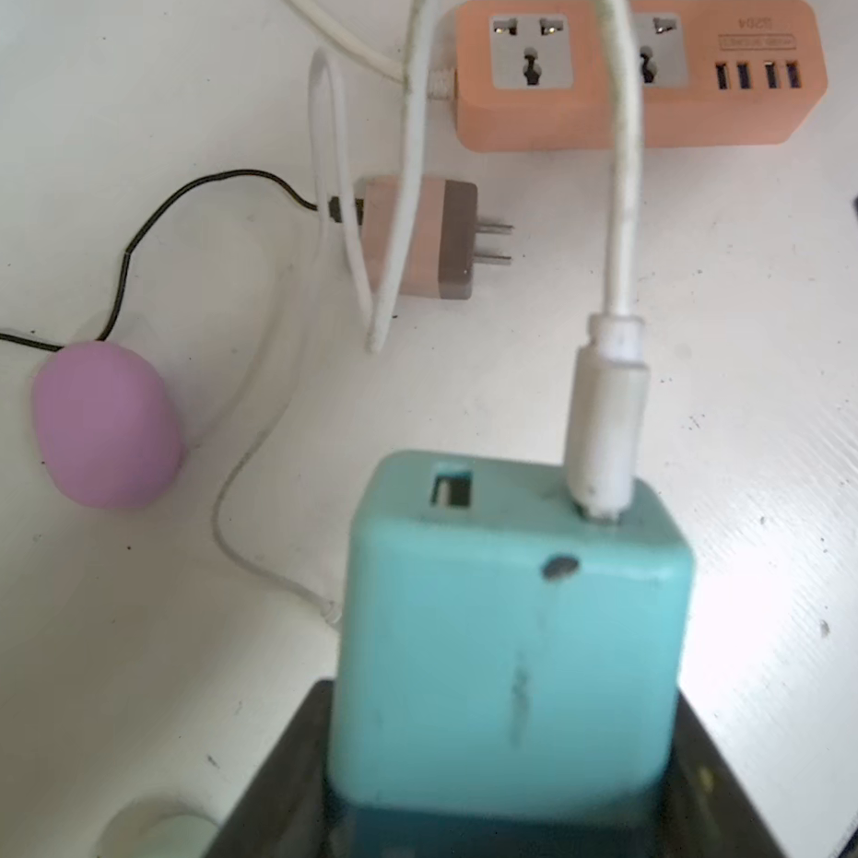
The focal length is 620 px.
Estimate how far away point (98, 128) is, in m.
0.270
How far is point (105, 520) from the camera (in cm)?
23.5
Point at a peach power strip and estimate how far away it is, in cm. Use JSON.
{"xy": [733, 72], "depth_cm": 25.9}
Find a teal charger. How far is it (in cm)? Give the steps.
Pixel: (511, 609)
Edge pixels: (340, 659), (678, 694)
Size in pixels = sqrt((678 - 340)^2 + (694 - 659)^2) = 340 px
Real size: about 4.1 cm
Distance from the camera = focal length * real size / size in pixels = 620 * 4.1 / 340 = 7.5 cm
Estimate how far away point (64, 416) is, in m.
0.216
